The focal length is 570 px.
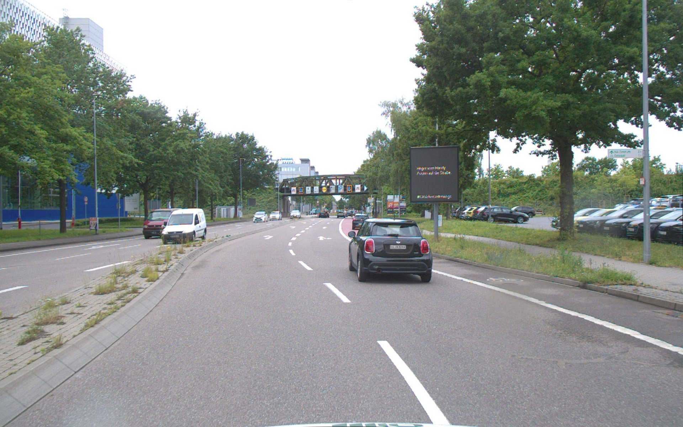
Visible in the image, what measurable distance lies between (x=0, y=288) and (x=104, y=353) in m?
8.20

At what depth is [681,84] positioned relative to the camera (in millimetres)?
21964

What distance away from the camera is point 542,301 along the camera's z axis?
10457 millimetres

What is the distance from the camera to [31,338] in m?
6.07

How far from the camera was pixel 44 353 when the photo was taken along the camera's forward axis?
5.52 m

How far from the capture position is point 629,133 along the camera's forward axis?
23.2 metres

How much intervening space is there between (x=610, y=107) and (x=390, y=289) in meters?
13.3

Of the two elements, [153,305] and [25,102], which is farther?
[25,102]

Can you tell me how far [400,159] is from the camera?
2465 inches

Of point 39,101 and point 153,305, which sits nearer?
point 153,305

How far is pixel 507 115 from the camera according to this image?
23172 mm

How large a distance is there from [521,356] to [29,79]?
38.3 meters

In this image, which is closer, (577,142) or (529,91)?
(529,91)

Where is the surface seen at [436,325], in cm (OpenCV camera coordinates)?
(126, 155, 807)

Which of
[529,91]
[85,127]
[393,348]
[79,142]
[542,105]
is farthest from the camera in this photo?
[85,127]

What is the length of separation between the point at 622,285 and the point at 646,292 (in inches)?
44.0

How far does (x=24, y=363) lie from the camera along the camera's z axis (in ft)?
17.2

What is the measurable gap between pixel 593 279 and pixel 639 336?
5488 millimetres

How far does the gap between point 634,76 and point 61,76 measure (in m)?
35.1

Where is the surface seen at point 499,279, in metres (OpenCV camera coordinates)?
(3.74, 1.62, 14.14)

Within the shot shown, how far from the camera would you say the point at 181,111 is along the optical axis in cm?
7531

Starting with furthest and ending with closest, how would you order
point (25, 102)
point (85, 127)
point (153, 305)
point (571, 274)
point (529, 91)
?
point (85, 127) > point (25, 102) > point (529, 91) > point (571, 274) > point (153, 305)

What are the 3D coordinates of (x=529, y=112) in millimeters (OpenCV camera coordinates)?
(6419, -3263, 20178)
